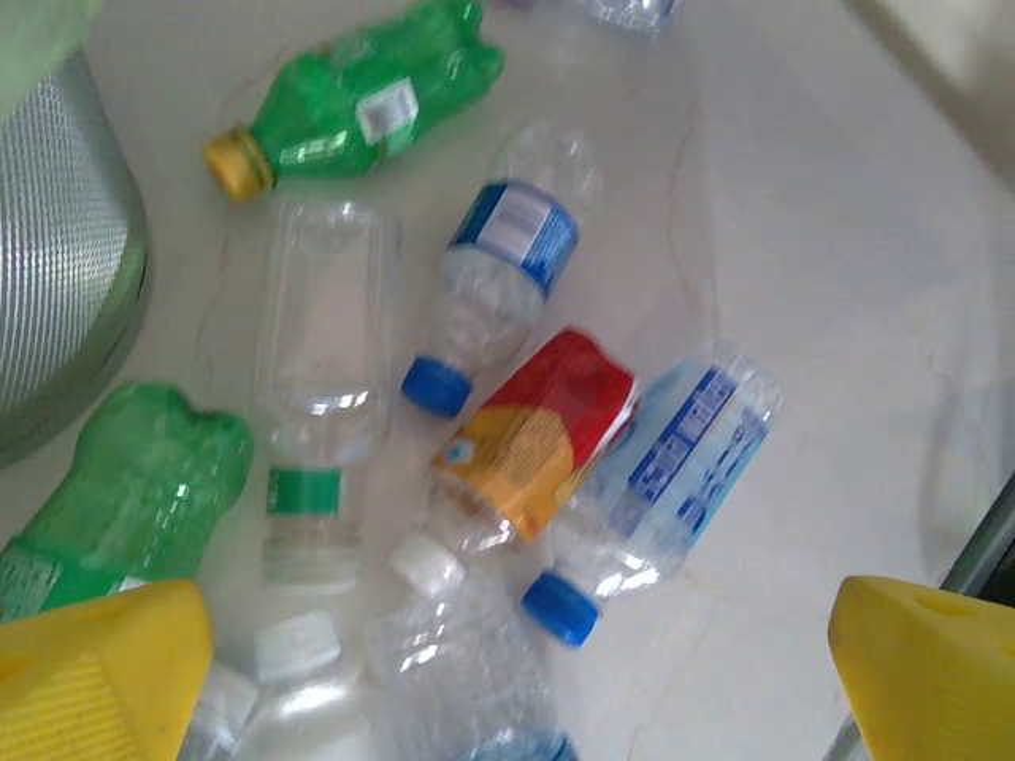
[INFO] the yellow cap @ [233, 157] observed depth: 27.8 cm
[INFO] the yellow cap @ [233, 157] grip opening: 2.4 cm
[INFO] depth of the blue label @ [513, 222]: 29.1 cm
[INFO] distance between the yellow cap @ [233, 157] and the blue label @ [513, 222]: 12.9 cm
